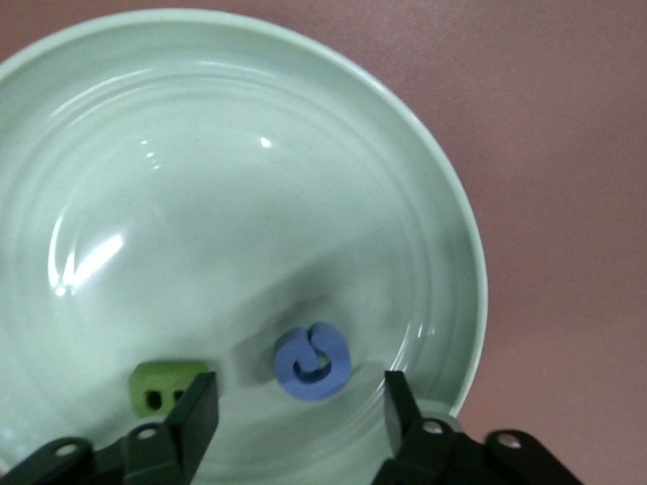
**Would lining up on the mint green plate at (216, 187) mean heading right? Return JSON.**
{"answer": false}

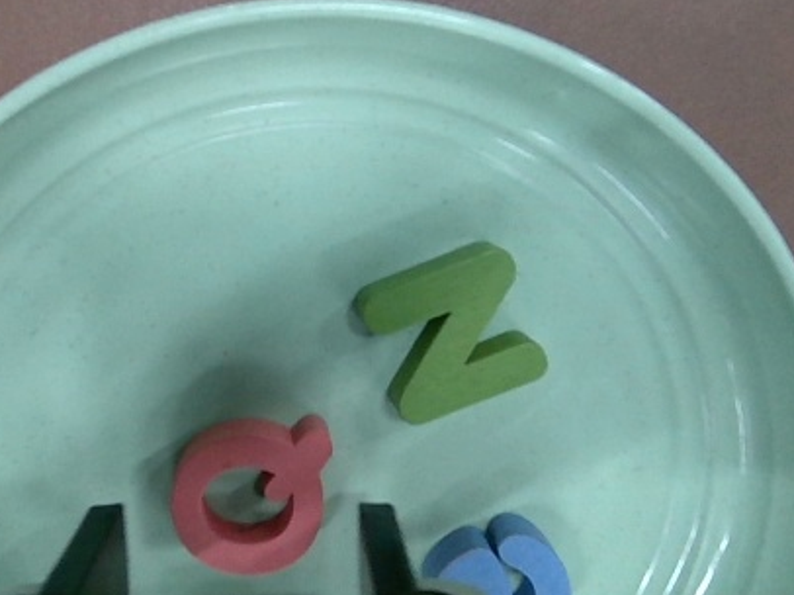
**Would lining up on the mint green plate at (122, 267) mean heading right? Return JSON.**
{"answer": false}

